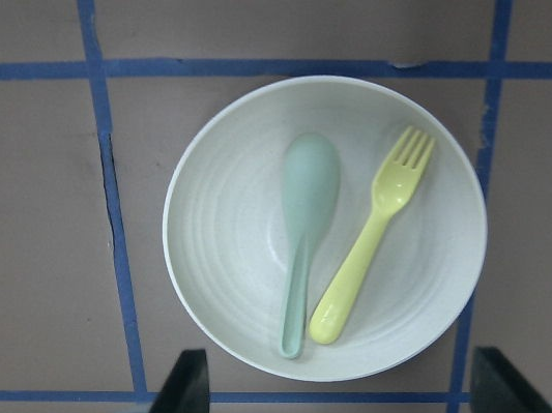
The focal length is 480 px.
The sideways and vertical offset from the gripper's axis to the plate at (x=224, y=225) is 6.8 cm to the left and 2.0 cm up.
To line the gripper up with the fork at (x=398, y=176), it needs to move 4.3 cm to the right.
Counting only the direction the gripper points, the plate is ahead of the jaw tips by 16.2 cm.
Moving straight along its axis, the tool tip reaches the level of the fork after 15.8 cm.
In the gripper's camera frame, the direction toward the fork is up.
